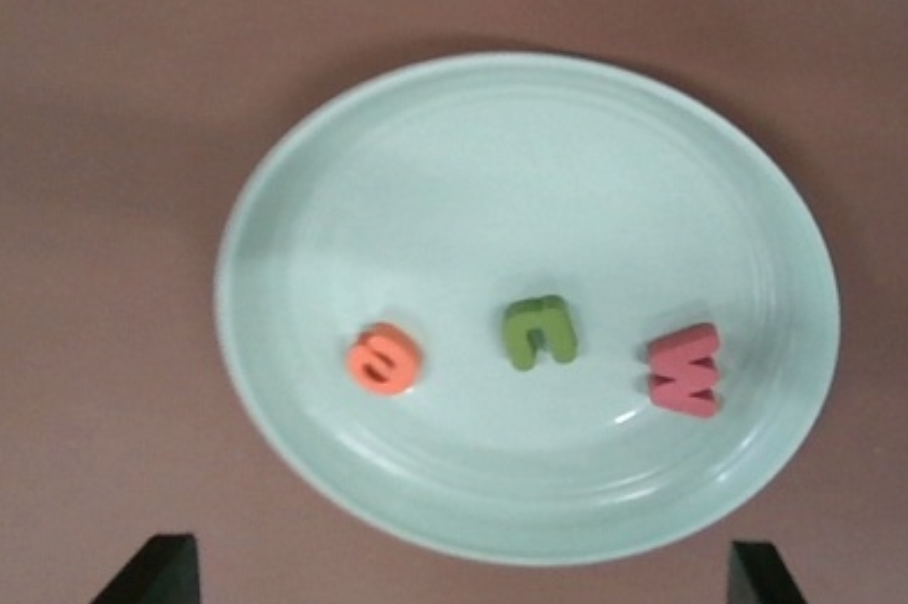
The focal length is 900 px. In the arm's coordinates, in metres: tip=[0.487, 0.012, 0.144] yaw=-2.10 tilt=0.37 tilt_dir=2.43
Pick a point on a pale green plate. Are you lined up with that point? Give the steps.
Pale green plate: at (456, 189)
Where the gripper would land: (521, 213)
Gap right in the image ≈ -0.020 m
Gap up in the image ≈ 0.008 m
Image right, in the arm's axes = (cos(yaw), sin(yaw)) = (cos(-2.10), sin(-2.10)) = (-0.505, -0.863)
Image up, in the arm's axes = (-sin(yaw), cos(yaw)) = (0.863, -0.505)
Move = gap right × image right + gap up × image up = -0.020 × (-0.505, -0.863) + 0.008 × (0.863, -0.505) = (0.017, 0.013) m
New position = tip + move = (0.487, 0.012) + (0.017, 0.013) = (0.504, 0.025) m
Length of the move = √(0.017² + 0.013²) = 0.021 m
Lined up (within 0.02 m)? 0.021 ≥ 0.02, so no
